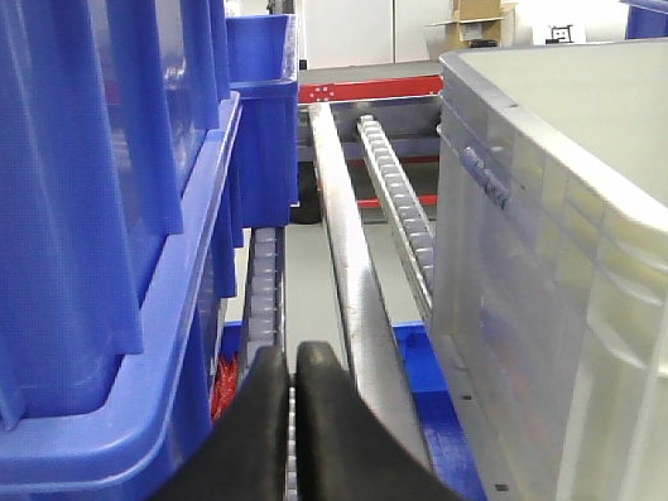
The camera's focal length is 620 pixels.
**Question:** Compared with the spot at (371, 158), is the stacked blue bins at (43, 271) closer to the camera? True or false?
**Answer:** true

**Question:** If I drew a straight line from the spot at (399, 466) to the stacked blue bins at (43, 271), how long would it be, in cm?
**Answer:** 13.9 cm

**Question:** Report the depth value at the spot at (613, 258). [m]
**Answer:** 0.210 m

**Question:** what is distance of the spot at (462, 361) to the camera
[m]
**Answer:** 0.454 m

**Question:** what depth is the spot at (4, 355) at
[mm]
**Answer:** 184 mm

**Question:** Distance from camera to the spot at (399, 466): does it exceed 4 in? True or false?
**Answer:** false

